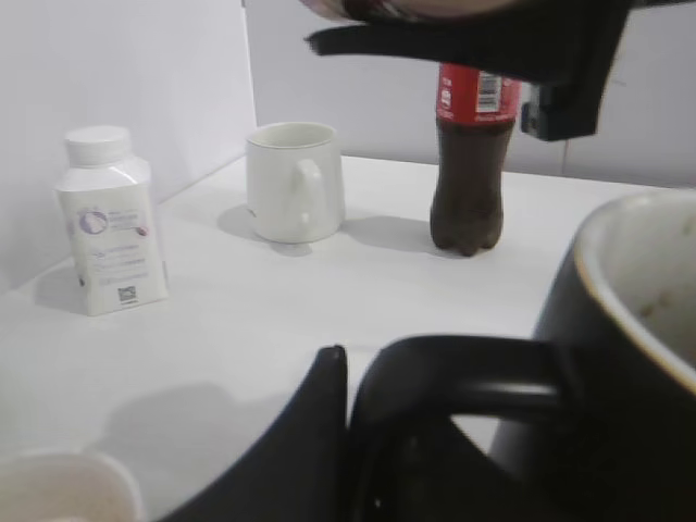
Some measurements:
> Suppose the frame were flipped horizontally; would the handle then be leftward of the white mug? Answer in JSON.
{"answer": "yes"}
> If the image centre were the origin and the x-axis pointed right, would the handle's x value be negative or positive? Answer in JSON.
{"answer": "positive"}
> A person faces the camera. To push the white bottle at 110,223 toward the cola bottle at 470,163, which way should they slide it, their right or left? Answer in JSON.
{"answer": "left"}
> Seen from the reverse side of a transparent slide of this photo, which side of the cola bottle at 470,163 is the white mug on: right or left? Answer in JSON.
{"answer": "right"}
> Which way should the camera pan to bring the white bottle at 110,223 to the middle of the frame: left or right? Answer in JSON.
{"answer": "left"}
> In 'the white bottle at 110,223 is ___ the camera than the handle', which phrase, closer to or farther from, would make the sentence wrong? Answer in JSON.
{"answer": "closer to"}
